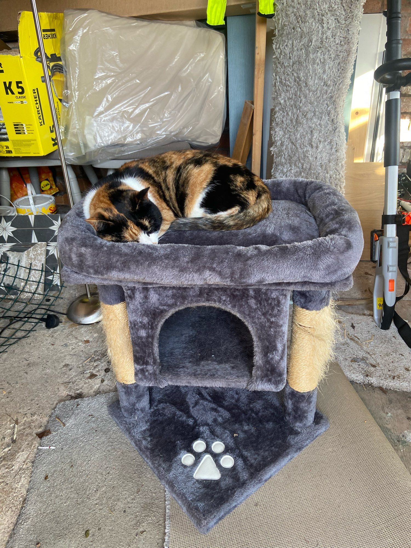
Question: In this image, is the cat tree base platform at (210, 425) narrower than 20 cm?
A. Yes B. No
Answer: B

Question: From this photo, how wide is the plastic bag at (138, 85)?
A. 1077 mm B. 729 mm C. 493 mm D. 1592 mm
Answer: C

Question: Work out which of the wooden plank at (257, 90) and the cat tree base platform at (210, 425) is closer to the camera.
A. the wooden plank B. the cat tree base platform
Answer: B

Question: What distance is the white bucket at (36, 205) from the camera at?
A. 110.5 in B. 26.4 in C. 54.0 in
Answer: C

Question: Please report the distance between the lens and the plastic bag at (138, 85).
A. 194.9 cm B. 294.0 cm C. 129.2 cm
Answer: C

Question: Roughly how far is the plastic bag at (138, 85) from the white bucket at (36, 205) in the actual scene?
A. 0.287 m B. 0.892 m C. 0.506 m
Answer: C

